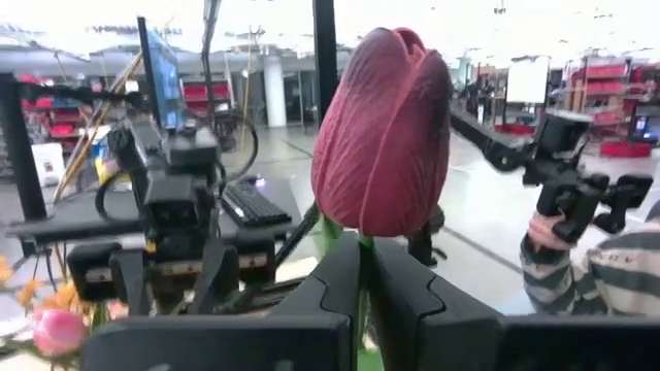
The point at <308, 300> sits 6.3 centimeters from the camera.
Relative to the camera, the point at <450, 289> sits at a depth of 6.8 centimeters.
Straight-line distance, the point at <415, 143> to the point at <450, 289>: 3.6 centimeters.
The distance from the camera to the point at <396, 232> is 9.1 centimeters.
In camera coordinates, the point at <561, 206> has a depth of 50.7 centimeters.
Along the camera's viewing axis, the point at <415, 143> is 8.4 centimeters out.
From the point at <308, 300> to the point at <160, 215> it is 32.1 centimeters.
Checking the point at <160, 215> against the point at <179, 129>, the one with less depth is the point at <160, 215>.
